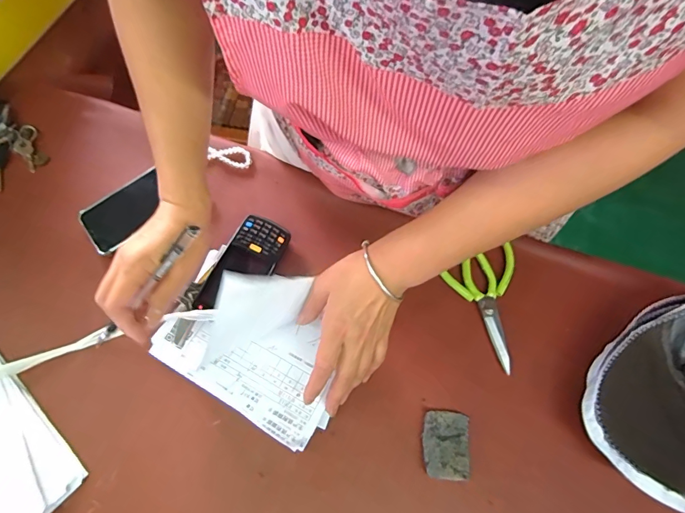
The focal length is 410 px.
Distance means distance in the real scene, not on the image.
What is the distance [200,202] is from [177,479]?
0.987 ft

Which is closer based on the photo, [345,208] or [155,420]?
[155,420]

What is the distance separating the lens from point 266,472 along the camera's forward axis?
0.443 meters

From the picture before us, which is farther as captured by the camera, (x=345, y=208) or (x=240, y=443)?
(x=345, y=208)

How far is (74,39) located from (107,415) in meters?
0.655

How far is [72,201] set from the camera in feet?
1.787

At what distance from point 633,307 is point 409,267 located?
13.98 inches

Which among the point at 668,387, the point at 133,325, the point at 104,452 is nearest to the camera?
the point at 133,325

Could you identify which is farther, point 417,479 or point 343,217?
point 343,217

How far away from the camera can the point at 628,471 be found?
0.443 metres

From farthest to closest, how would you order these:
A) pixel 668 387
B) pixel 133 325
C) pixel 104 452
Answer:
pixel 668 387
pixel 104 452
pixel 133 325

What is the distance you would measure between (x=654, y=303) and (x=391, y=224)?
0.345 metres

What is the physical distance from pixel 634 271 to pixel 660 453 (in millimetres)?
246

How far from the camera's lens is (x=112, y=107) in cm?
60.2

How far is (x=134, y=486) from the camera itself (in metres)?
0.420

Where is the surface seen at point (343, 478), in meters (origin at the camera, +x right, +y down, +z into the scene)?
(0.000, 0.244, 0.455)

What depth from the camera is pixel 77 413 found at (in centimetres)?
43.7

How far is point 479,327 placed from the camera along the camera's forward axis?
1.716 feet

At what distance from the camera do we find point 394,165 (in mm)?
389

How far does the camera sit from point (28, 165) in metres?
0.540

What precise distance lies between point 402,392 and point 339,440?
9.0 centimetres

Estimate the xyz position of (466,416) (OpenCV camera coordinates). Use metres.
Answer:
(0.136, 0.180, 0.482)

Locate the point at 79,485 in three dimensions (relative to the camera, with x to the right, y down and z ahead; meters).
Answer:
(-0.279, 0.244, 0.409)
